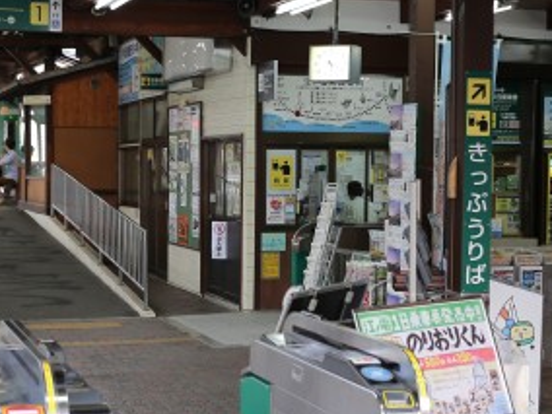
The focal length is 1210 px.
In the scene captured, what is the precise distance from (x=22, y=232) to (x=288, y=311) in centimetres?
1356

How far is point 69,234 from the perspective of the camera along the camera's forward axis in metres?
18.5

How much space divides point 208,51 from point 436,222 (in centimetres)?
684

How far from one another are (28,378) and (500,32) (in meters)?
11.0

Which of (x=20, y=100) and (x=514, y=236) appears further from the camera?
(x=20, y=100)

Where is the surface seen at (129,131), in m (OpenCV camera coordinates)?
(-2.35, -1.21, 19.44)

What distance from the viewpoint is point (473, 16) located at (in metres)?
7.36

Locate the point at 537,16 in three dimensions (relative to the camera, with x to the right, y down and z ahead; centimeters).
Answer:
(317, -231, 1475)

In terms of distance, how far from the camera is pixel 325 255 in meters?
11.1

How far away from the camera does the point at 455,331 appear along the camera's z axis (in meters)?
6.43

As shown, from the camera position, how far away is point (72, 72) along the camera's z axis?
859 inches

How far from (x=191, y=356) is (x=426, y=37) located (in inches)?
145

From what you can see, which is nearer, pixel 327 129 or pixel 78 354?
pixel 78 354

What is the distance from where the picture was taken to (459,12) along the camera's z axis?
24.3 ft

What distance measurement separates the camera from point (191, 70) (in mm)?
14854

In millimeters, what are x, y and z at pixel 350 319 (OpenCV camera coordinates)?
(433, 652, 6963)

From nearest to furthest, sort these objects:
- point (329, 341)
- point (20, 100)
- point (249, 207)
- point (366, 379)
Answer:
point (366, 379) → point (329, 341) → point (249, 207) → point (20, 100)

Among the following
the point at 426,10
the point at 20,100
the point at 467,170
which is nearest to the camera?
the point at 467,170

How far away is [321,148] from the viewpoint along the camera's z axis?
1398 cm

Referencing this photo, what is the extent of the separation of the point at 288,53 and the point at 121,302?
11.4ft

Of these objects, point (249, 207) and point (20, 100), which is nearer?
point (249, 207)

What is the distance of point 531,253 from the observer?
10067mm

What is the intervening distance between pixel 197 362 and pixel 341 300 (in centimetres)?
397
